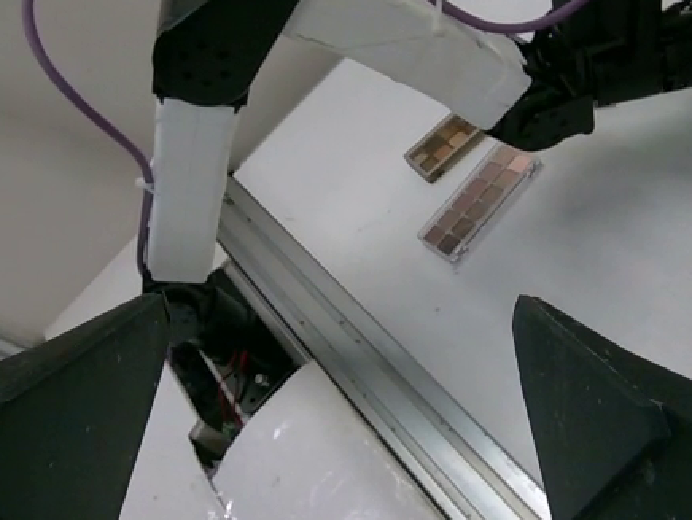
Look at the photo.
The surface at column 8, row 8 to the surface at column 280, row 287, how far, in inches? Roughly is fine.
17

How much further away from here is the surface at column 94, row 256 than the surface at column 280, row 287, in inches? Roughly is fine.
7

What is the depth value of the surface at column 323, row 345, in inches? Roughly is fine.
24

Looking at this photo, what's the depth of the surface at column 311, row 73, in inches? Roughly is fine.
35

